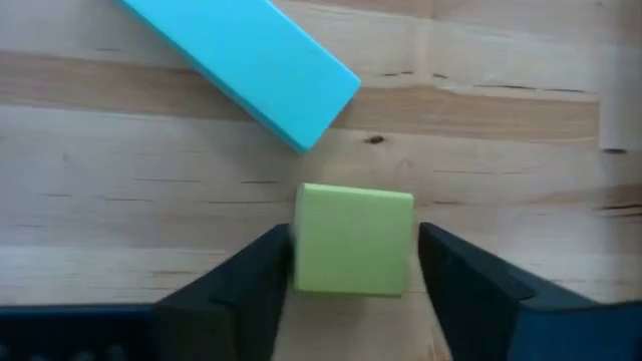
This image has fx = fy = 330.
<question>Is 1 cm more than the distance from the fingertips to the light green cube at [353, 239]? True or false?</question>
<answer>False.</answer>
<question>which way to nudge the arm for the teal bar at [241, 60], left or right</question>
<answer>Left.</answer>
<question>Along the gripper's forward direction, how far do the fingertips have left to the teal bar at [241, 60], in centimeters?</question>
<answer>1.0 cm.</answer>
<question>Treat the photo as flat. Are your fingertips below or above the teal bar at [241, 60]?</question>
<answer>Below.</answer>
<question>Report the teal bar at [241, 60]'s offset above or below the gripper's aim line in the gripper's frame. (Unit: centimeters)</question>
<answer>Up by 5.5 cm.</answer>
